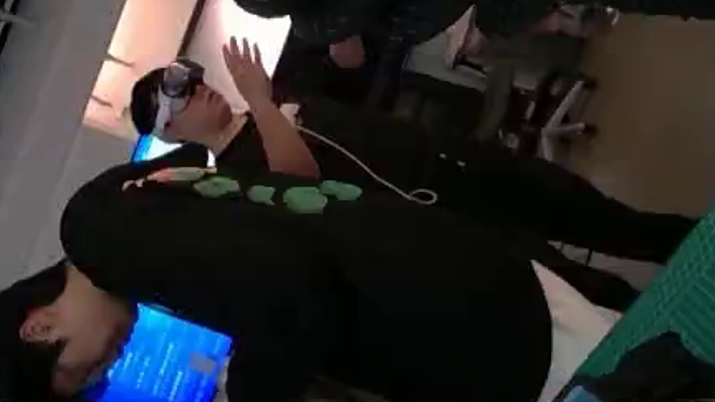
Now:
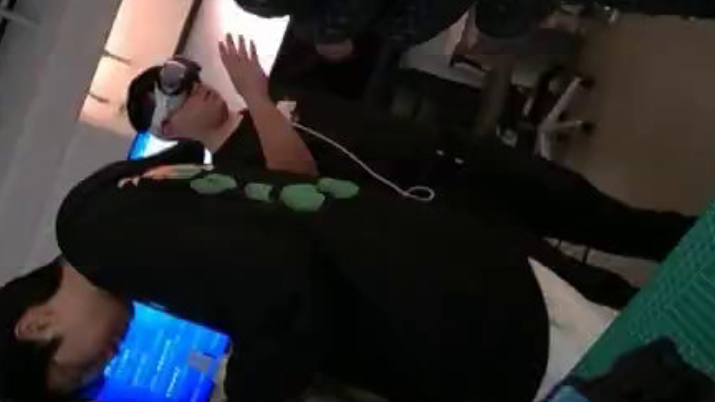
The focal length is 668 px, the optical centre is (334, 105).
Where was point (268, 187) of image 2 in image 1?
[271, 190]
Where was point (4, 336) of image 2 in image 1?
[8, 338]
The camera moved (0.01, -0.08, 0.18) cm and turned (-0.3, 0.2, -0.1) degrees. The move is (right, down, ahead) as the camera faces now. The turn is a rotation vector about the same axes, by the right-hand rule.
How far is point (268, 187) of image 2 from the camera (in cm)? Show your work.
Match in image 1: (271, 190)
Lens distortion: small
Without the rotation = (271, 190) rotated by (0.3, -0.2, 0.1) degrees = (269, 186)
Shift in x = 269 − 268 = 1 px, too small to triangulate
Estimated depth ≈ 80.3 cm
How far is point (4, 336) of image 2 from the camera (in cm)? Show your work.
Match in image 1: (8, 338)
Lens distortion: small
Without the rotation = (8, 338) rotated by (0.3, -0.2, 0.1) degrees = (5, 334)
Shift in y = 334 − 336 = -2 px, too small to triangulate
Estimated depth ≈ 79.6 cm
